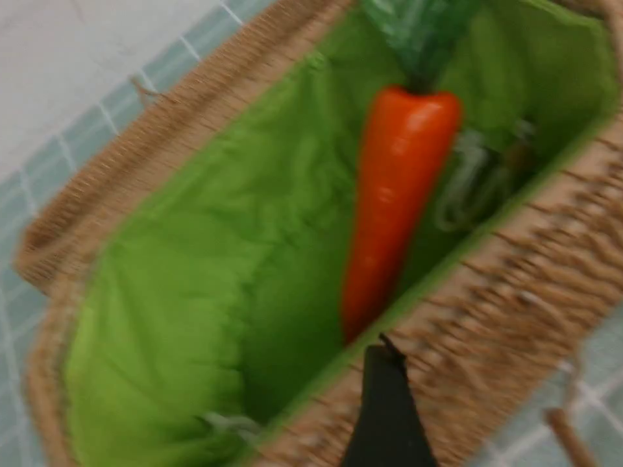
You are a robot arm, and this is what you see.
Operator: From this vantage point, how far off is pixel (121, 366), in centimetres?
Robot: Measured from the camera, pixel (121, 366) is 26.6 cm away.
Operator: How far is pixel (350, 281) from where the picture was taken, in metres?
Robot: Seen from the camera, pixel (350, 281) lies at a depth of 0.305 m.
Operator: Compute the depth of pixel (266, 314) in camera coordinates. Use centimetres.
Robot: Looking through the camera, pixel (266, 314) is about 33.4 cm away.
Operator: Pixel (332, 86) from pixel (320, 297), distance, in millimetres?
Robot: Between pixel (332, 86) and pixel (320, 297), the distance is 116 mm.
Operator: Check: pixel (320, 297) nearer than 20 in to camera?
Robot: yep
